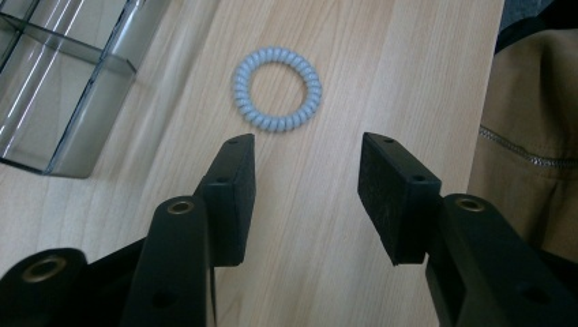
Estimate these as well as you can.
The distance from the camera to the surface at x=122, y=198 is 160 mm.
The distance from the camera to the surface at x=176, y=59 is 173 mm.
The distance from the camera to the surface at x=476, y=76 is 207 mm.
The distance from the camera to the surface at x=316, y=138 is 182 mm.
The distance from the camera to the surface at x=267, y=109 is 179 mm.
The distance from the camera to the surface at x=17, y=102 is 157 mm.
